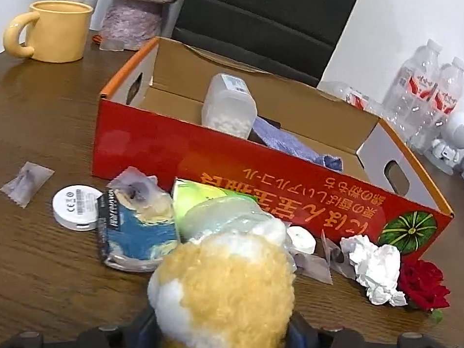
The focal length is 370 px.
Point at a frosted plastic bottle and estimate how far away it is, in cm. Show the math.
Position in the image: (228, 105)
Edge pixels: (205, 97), (257, 113)
Apparent span = sqrt((257 - 205)**2 + (113 - 97)**2) = 54 px
Real span ~ 5.4 cm
Depth = focal length * real span / apparent span = 370 * 5.4 / 54 = 37.0 cm
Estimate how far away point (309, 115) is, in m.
0.473
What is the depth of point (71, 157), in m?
0.295
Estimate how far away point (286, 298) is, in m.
0.126
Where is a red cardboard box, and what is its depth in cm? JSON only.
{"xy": [386, 198], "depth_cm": 28.5}
